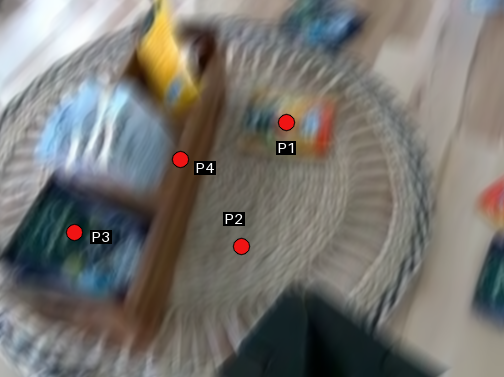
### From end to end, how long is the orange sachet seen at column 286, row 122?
78 mm

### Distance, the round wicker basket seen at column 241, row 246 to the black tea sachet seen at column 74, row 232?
115 mm

